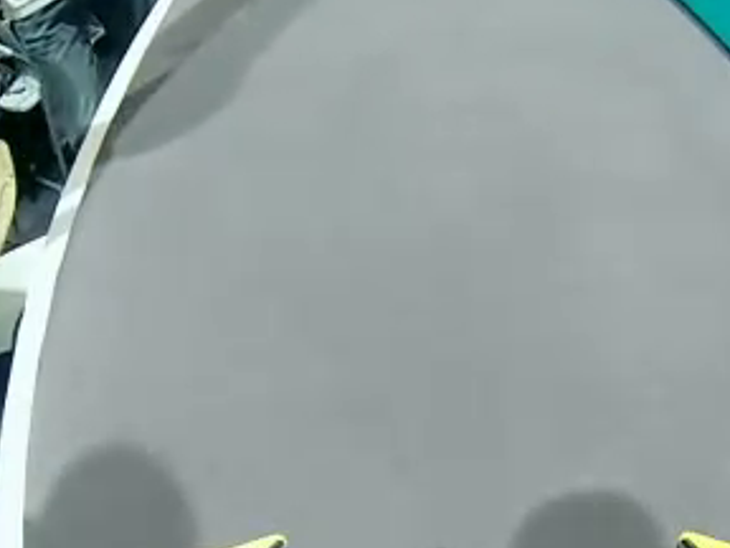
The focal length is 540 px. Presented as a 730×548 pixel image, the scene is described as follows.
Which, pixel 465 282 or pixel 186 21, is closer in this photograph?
pixel 465 282

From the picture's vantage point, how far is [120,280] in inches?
14.83

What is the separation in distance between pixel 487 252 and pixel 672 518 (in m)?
0.18

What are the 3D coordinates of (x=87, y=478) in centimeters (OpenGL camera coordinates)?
(-18.1, -11.7, -29.0)

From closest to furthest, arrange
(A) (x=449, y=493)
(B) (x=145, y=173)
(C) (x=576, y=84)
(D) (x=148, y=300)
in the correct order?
(A) (x=449, y=493)
(D) (x=148, y=300)
(C) (x=576, y=84)
(B) (x=145, y=173)

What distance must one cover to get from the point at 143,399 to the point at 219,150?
0.21 m

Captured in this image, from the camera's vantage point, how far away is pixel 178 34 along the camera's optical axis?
61.8 centimetres

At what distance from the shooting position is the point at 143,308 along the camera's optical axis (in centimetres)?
35.3

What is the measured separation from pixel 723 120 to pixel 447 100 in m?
0.22

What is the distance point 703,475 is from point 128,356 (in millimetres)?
348

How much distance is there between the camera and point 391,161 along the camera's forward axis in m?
0.38

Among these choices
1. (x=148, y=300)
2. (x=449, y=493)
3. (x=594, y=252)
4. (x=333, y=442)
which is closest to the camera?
(x=449, y=493)

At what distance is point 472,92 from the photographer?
40.7 cm

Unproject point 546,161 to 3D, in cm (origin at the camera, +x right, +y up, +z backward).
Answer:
(12.0, 7.9, -34.7)

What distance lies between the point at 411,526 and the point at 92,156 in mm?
474

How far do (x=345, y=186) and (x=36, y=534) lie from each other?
31.6cm

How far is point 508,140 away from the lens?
1.199ft

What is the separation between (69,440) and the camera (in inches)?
12.15

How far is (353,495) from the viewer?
247 mm

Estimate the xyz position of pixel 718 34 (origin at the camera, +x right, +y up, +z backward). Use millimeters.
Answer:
(326, 254, -410)

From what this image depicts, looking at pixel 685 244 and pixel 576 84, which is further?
pixel 576 84

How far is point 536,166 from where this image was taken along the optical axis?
0.35 meters
